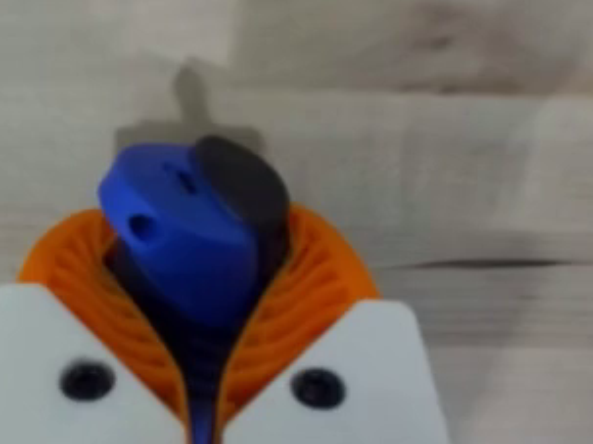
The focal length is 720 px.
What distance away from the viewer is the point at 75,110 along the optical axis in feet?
0.69

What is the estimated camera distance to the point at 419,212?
241 millimetres

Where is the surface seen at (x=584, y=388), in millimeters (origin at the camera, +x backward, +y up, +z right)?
(-282, -60, 103)

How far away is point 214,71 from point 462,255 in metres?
0.10

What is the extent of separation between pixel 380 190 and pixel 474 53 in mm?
50

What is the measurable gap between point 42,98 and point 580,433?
0.761ft

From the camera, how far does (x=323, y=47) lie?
8.36 inches

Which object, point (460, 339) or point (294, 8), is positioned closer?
point (294, 8)

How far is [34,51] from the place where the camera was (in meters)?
0.20

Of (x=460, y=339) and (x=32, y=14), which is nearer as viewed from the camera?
(x=32, y=14)

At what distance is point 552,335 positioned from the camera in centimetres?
27.0

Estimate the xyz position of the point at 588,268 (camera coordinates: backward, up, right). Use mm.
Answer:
(-259, -16, 96)

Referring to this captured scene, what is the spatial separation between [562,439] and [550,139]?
0.12 m

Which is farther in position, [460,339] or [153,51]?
[460,339]

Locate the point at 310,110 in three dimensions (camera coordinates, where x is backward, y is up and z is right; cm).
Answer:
(-22.1, 3.4, 0.4)

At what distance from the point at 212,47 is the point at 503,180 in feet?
0.34

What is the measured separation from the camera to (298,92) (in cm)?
21.8

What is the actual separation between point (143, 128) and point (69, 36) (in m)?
0.04

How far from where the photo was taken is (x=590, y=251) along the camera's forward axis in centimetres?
25.6

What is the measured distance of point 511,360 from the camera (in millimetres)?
273

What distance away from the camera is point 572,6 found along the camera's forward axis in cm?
21.7
